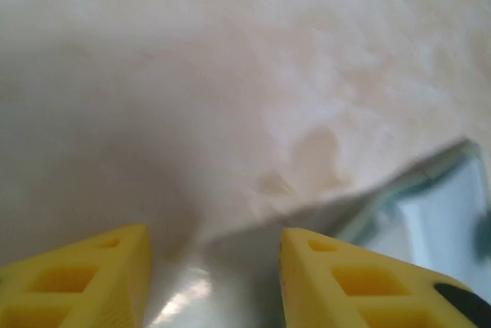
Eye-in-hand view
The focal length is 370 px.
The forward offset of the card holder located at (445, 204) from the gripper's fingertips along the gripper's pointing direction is 6.4 centimeters.
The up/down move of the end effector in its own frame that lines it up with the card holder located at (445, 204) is 4.1 centimeters down.
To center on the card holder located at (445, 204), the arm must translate right.
